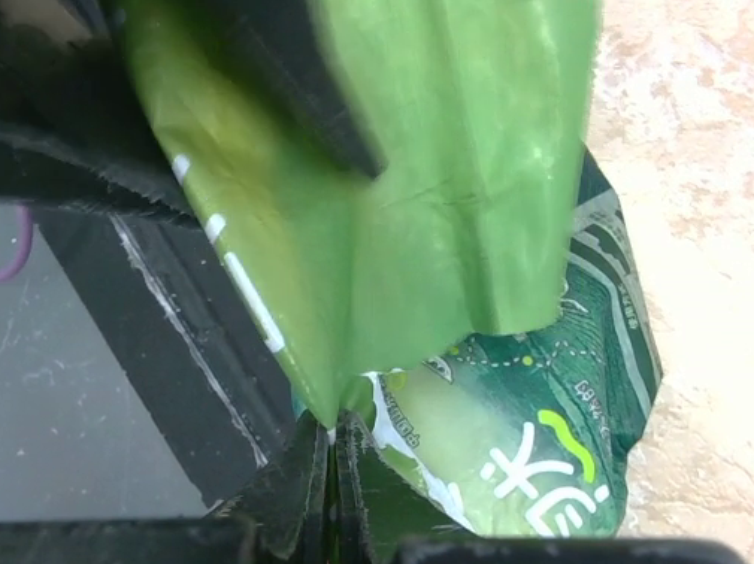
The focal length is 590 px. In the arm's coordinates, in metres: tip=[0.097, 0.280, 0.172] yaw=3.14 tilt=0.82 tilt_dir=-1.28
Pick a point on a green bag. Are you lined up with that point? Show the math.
Green bag: at (362, 276)
Where the gripper would land if lowered vertically: (429, 358)
Error right in the picture ≈ 0.009 m (measured in the arm's xy plane; from this camera angle, the point appears left of the landing spot)
Error up in the picture ≈ 0.037 m
Picture right, in the arm's axes = (cos(yaw), sin(yaw)) = (cos(3.14), sin(3.14)) = (-1.000, 0.002)
Picture up, in the arm's axes = (-sin(yaw), cos(yaw)) = (-0.002, -1.000)
Move = error right × picture right + error up × picture up = 0.009 × (-1.000, 0.002) + 0.037 × (-0.002, -1.000) = (-0.009, -0.037) m
Goal = tip + move = (0.097, 0.280) + (-0.009, -0.037) = (0.088, 0.243) m
Distance to move = √((-0.009)² + (-0.037)²) = 0.038 m
Lined up (within 0.02 m)? 0.038 ≥ 0.02, so no
